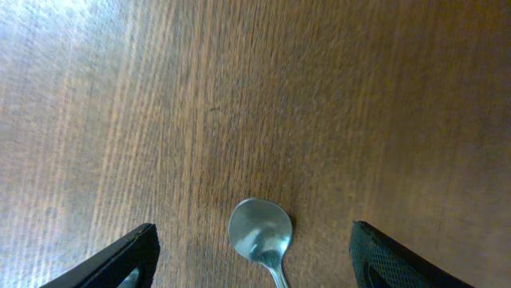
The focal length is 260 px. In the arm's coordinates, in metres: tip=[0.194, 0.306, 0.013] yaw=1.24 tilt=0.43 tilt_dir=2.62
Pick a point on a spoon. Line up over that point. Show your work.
Spoon: pixel (259, 222)
Spot straight below the gripper: (249, 217)
Error right in the picture ~ 0.005 m
Error up in the picture ~ -0.002 m
Picture right, in the arm's axes = (cos(yaw), sin(yaw)) = (cos(1.24), sin(1.24)) = (0.325, 0.946)
Picture up, in the arm's axes = (-sin(yaw), cos(yaw)) = (-0.946, 0.325)
Move = error right * picture right + error up * picture up = 0.005 * (0.325, 0.946) + (-0.002) * (-0.946, 0.325) = (0.004, 0.004) m
Goal = tip + move = (0.194, 0.306) + (0.004, 0.004) = (0.198, 0.310) m
Distance to move = sqrt(0.004**2 + 0.004**2) = 0.006 m
Lined up before the move (within 0.02 m)? 0.006 < 0.02, so yes
